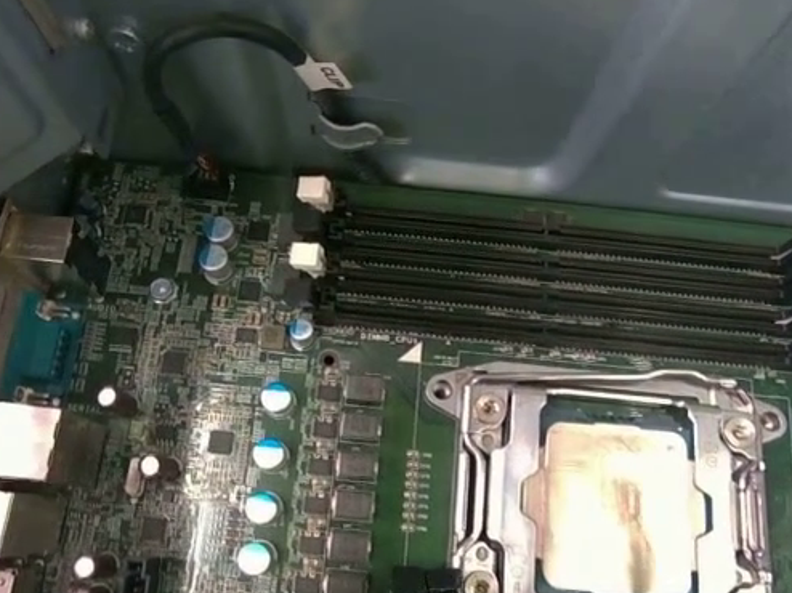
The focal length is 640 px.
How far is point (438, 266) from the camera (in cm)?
18.5
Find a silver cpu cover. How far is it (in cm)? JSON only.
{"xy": [613, 520], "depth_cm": 16.3}
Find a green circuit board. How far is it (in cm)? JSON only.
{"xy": [196, 356], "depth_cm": 17.8}
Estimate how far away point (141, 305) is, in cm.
18.1
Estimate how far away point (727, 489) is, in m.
0.168
